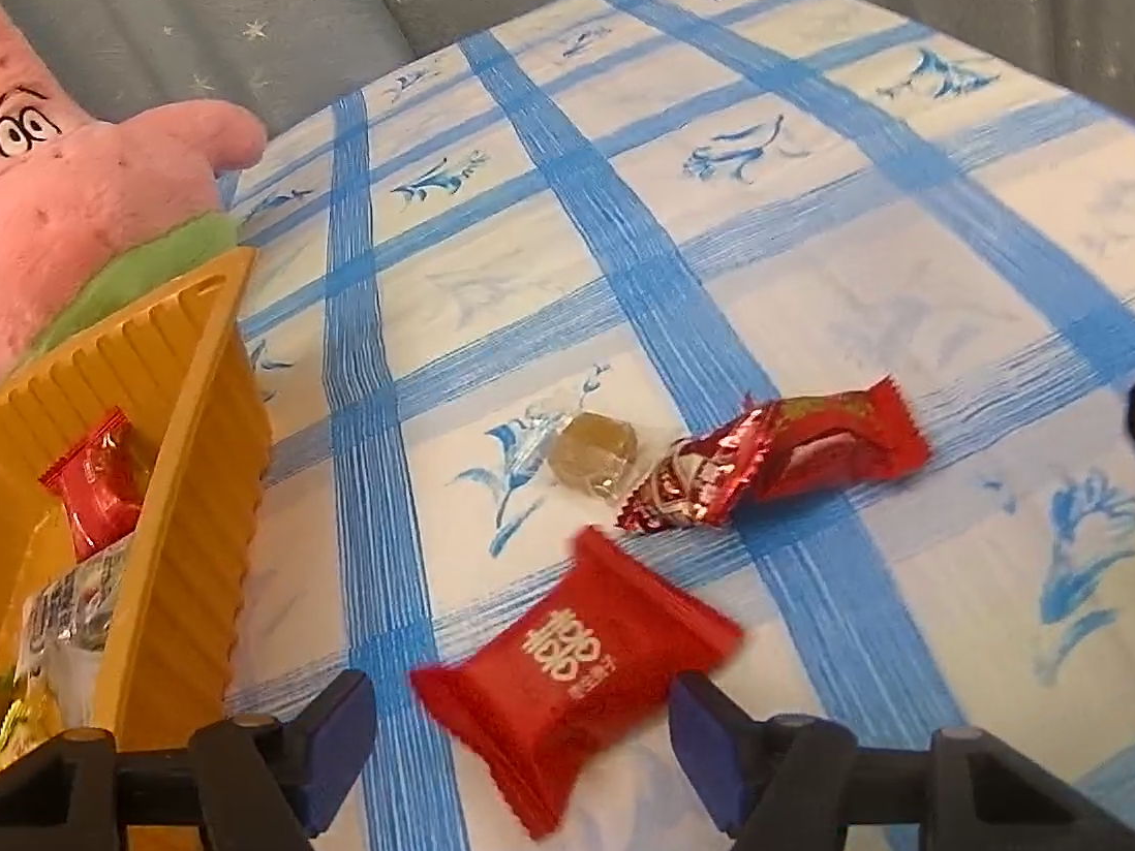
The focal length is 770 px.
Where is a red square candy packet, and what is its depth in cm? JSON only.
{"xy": [580, 676], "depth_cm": 15.8}
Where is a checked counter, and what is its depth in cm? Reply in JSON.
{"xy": [906, 279], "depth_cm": 21.9}
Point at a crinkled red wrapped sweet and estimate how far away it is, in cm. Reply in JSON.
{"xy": [771, 462], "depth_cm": 17.9}
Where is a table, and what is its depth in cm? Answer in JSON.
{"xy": [906, 186], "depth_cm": 24.4}
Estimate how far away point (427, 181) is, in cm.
39.3
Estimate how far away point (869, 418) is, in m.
0.179
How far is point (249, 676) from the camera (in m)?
0.228
